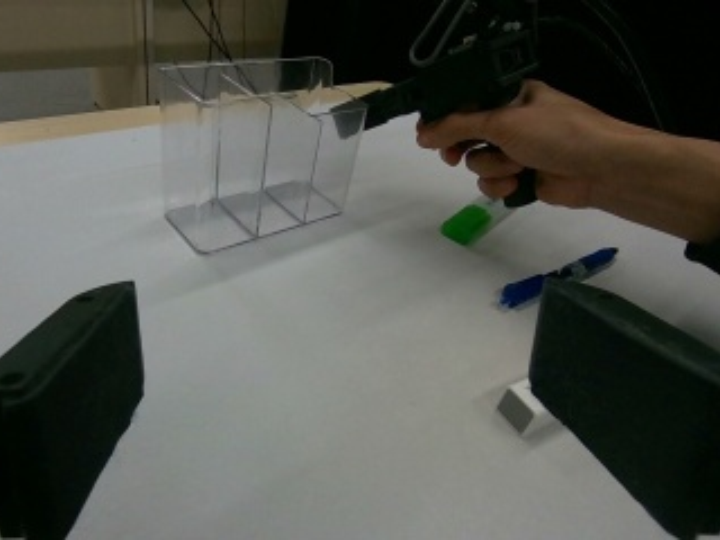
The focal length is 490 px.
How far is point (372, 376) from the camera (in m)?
0.256
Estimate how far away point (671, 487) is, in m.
0.072
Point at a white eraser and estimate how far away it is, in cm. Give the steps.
Position in the image: (523, 410)
Endpoints: (507, 387), (537, 429)
Apparent span = √((537 - 507)² + (429 - 387)²) = 52 px
Real span ≈ 2.5 cm
Depth = focal length × real span / apparent span = 490 × 2.5 / 52 = 23.6 cm
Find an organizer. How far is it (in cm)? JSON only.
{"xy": [262, 129], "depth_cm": 28.4}
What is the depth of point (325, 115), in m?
0.308
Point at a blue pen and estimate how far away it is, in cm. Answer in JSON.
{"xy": [518, 291], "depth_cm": 32.0}
